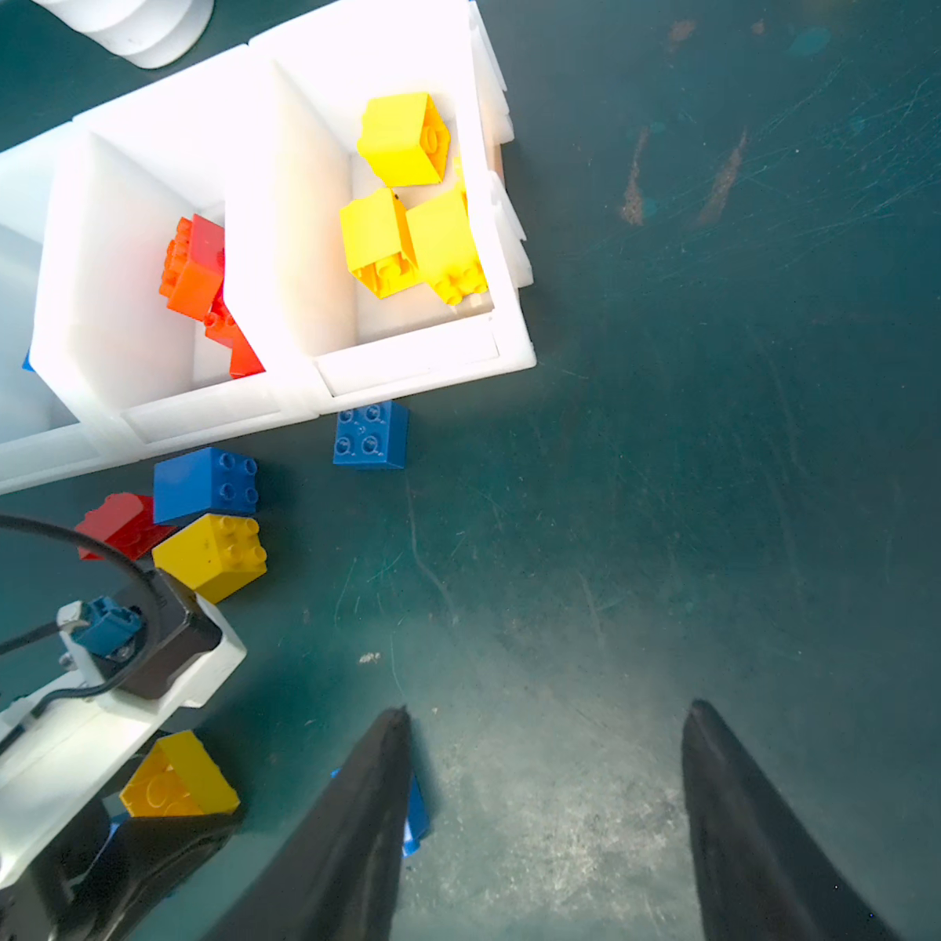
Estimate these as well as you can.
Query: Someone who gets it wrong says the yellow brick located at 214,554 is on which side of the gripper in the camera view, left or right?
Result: Right
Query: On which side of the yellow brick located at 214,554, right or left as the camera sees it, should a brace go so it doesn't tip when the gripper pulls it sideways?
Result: Right
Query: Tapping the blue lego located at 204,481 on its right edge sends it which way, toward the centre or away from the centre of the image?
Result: Away from the centre
